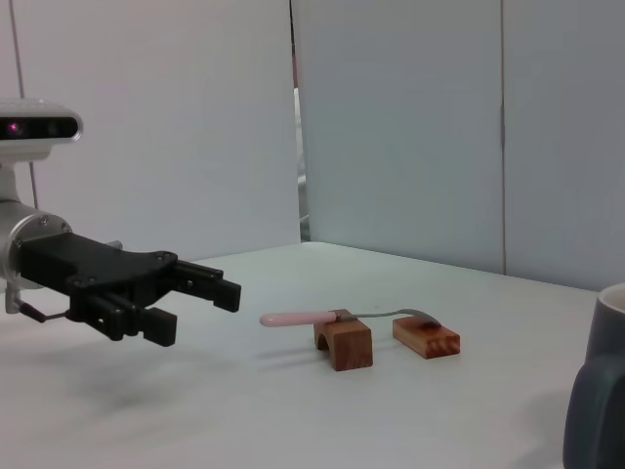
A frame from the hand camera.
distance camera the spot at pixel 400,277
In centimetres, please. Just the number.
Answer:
73.5
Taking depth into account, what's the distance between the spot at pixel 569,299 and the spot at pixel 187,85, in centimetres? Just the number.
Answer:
59.0
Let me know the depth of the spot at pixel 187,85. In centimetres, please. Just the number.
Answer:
86.7
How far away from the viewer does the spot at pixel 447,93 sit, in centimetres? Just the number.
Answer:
74.7
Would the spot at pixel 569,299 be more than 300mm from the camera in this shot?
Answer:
yes
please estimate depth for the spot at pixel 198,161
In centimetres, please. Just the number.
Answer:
89.0
